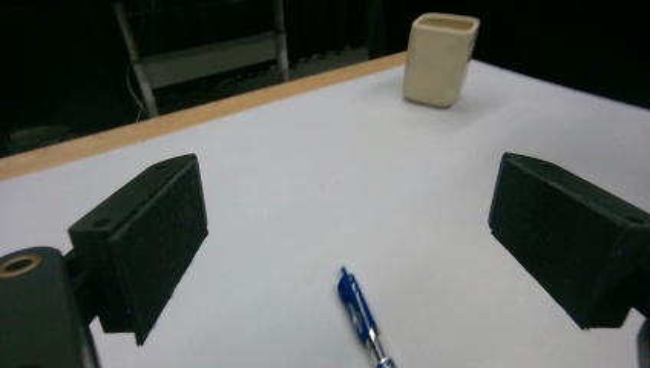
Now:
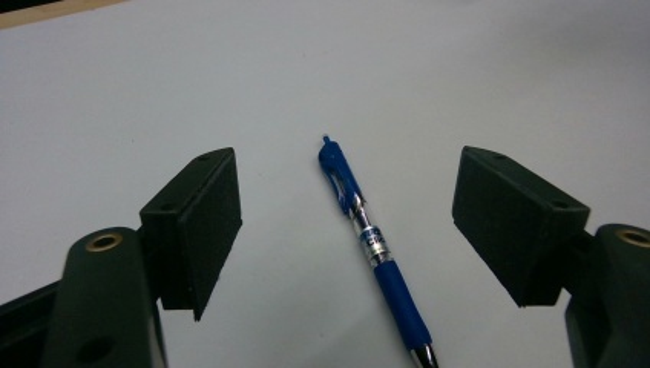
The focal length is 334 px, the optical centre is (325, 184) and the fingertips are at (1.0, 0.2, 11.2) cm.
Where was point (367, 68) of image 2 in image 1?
[375, 193]
